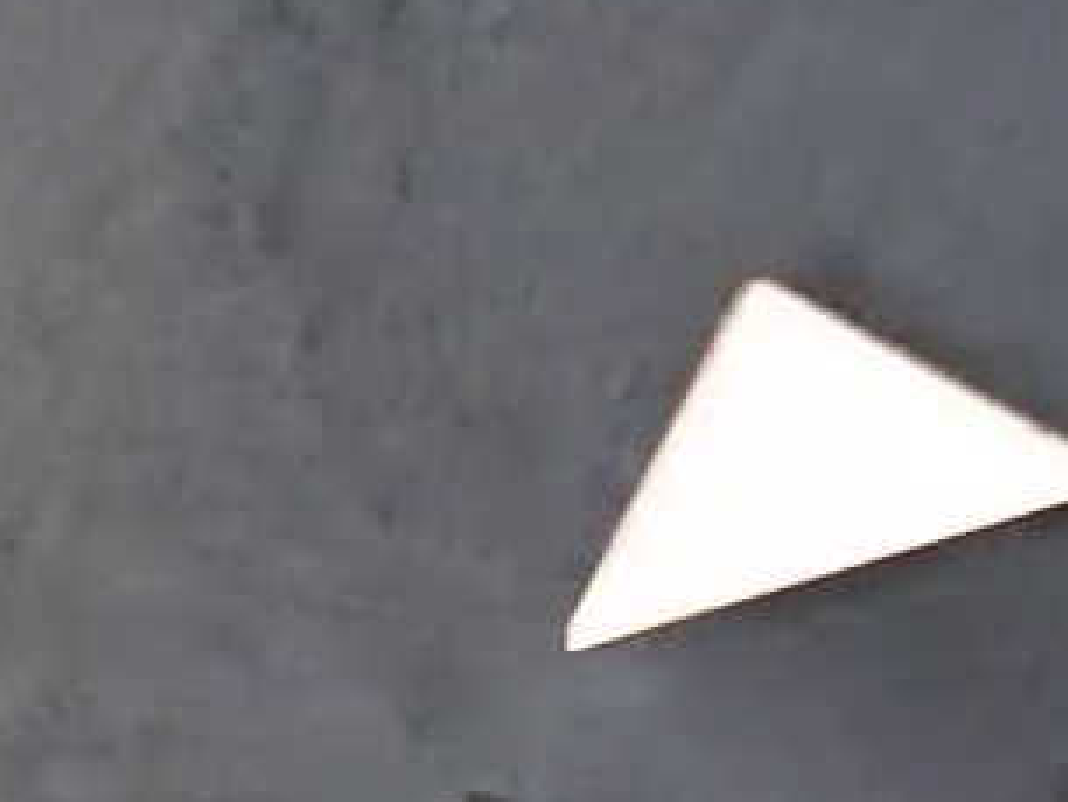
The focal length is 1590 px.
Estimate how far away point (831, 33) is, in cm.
12.8
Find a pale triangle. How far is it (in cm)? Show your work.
Location: (824, 488)
Edges: (762, 282), (849, 570)
Size in pixels = √((849 − 762)² + (570 − 282)²) = 301 px
Real size ≈ 2.7 cm
Distance = focal length × real size ÷ size in pixels = 1590 × 2.7 ÷ 301 = 14.3 cm
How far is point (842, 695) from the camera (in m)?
0.150
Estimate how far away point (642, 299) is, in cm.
13.5
